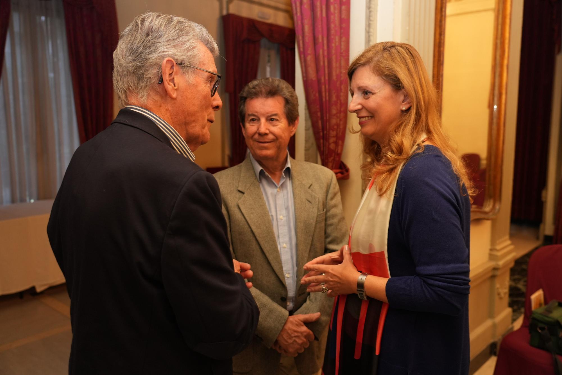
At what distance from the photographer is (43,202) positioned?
4906 mm

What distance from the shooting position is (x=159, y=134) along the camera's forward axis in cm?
106

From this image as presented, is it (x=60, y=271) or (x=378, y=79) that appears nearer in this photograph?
(x=378, y=79)

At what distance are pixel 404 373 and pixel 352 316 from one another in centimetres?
25

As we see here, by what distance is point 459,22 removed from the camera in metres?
3.42

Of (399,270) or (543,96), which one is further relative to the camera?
(543,96)

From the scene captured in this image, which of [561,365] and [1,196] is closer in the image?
[561,365]

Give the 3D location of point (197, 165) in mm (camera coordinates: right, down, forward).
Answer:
(-199, -52, 975)

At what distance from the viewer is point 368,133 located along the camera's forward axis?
4.70ft

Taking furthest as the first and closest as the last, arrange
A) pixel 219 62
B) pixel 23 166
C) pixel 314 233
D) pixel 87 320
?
pixel 219 62
pixel 23 166
pixel 314 233
pixel 87 320

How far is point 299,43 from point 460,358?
5.85 feet

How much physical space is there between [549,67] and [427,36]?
272 inches

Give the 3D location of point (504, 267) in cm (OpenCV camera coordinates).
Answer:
(201, 72, 366)

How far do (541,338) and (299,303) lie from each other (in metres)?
1.57

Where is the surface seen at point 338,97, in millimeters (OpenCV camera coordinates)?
(324, -509, 2297)

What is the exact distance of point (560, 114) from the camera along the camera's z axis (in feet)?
23.6

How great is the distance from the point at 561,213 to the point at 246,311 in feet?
21.2

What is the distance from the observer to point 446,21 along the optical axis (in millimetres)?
2773

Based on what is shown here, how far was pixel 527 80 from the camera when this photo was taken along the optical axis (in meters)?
7.94

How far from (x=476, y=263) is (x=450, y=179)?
261cm

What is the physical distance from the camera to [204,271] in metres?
0.96

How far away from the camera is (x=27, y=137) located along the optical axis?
5.24 metres

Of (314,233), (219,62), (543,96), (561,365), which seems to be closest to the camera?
(314,233)
